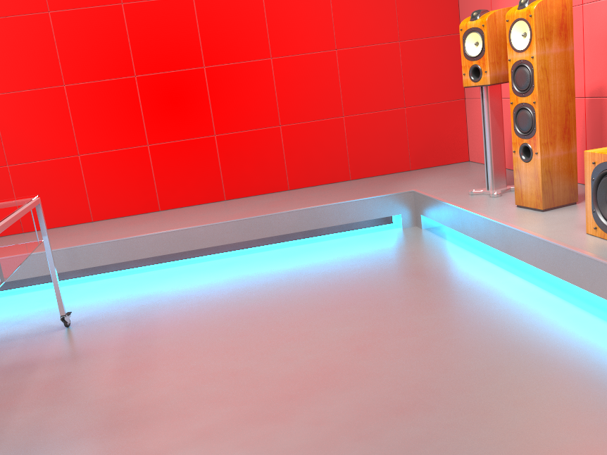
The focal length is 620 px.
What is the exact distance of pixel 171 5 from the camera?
443 centimetres

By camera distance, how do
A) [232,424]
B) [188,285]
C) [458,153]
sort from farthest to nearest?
[458,153], [188,285], [232,424]

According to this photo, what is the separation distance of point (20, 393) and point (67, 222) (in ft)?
7.63

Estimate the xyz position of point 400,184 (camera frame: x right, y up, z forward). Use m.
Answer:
(0.69, 0.30, 4.47)

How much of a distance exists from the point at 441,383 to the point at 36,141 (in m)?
3.50

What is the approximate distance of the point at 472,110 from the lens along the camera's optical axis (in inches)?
193

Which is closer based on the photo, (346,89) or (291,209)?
(291,209)

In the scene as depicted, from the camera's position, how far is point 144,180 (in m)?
4.62

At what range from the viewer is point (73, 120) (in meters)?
4.44

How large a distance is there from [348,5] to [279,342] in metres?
3.00

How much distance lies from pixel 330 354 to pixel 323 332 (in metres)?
0.23

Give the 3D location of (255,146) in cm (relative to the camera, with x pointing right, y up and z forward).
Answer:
(-37, 62, 474)

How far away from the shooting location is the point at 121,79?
445 centimetres

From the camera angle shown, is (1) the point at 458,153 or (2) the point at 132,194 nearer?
(2) the point at 132,194

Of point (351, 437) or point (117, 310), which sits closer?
point (351, 437)

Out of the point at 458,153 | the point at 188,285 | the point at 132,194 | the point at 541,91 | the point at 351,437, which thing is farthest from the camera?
the point at 458,153

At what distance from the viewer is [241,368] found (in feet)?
7.95

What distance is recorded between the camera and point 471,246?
363 centimetres

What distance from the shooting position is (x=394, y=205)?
165 inches

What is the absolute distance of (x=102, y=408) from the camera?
2234 millimetres

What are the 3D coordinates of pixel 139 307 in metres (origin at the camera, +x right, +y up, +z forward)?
(-0.87, -0.43, 3.31)

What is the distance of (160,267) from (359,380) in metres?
2.18

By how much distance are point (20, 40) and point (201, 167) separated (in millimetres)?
1519
